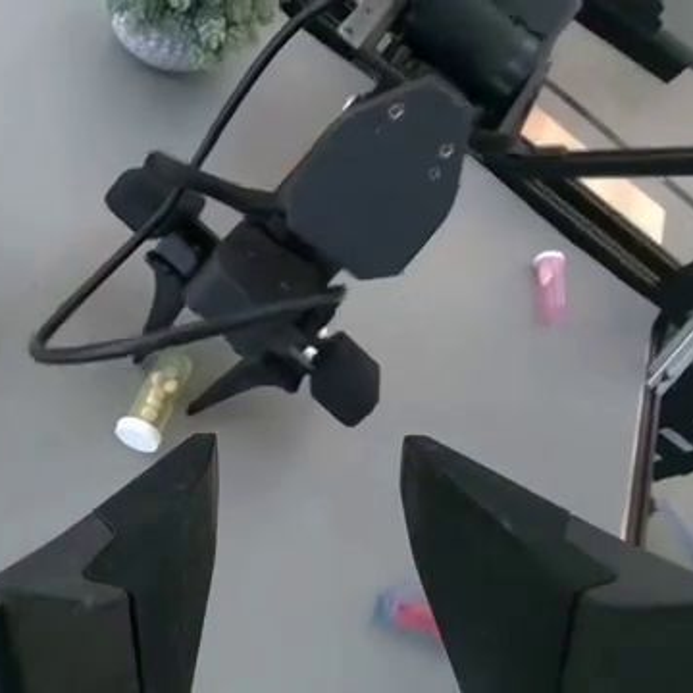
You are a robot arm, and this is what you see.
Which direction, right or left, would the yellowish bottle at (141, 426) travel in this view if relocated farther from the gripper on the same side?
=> left
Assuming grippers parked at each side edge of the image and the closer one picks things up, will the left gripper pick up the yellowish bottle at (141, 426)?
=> yes
